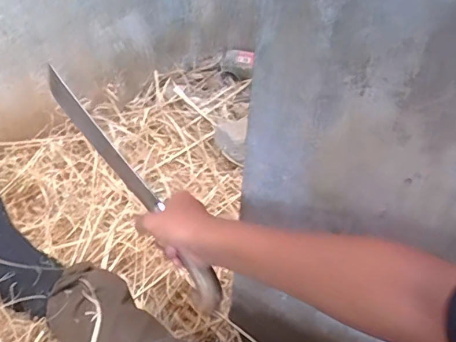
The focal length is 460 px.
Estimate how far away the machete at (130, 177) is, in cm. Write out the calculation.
Opposite edges: (49, 63), (218, 307)
True size ~ 37.7 cm
Size in pixels = sqrt((218 - 49)**2 + (307 - 63)**2) = 297 px
Depth = focal length * true size / size in pixels = 460 * 37.7 / 297 = 58.4 cm
